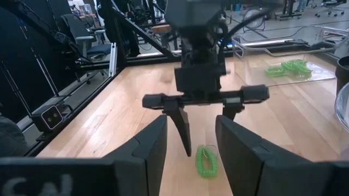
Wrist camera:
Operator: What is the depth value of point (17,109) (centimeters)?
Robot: about 237.2 cm
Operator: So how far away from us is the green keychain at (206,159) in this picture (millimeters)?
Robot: about 282 mm
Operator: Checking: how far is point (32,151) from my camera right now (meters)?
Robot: about 0.356 m
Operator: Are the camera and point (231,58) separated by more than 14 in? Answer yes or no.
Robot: yes
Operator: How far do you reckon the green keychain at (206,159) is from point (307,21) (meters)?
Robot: about 5.628 m
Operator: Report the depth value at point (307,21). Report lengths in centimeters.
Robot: about 438.7 cm
